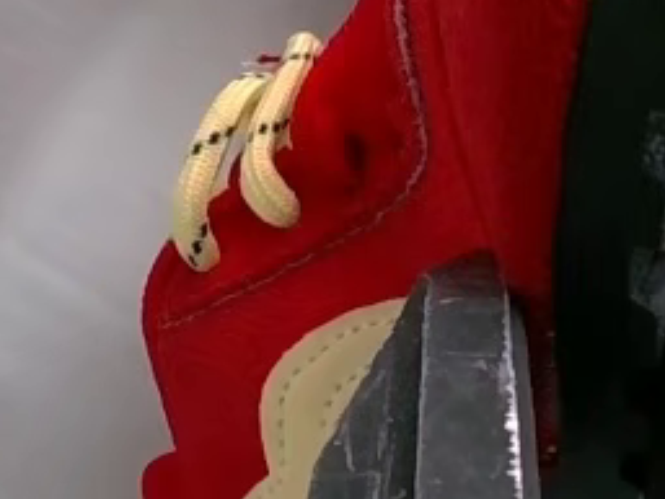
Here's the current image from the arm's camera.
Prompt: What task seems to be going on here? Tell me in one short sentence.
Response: A gripper seems to be handling a red shoe.

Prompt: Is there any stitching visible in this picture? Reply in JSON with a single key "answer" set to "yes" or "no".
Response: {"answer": "yes"}

Prompt: Note to self: check how much farther pixel <16, 342> is from the camera than pixel <536, 252>.
Response: 0.169 meters

Prompt: Can you tell how far the red shoe at pixel <536, 21> is from the camera?
Response: 0.077 meters

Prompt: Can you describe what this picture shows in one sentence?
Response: A close-up of a red shoe with cream laces flecked with black and a beige stitched patch, with a scuffed dark gripper finger in front of it and a plain grey background.

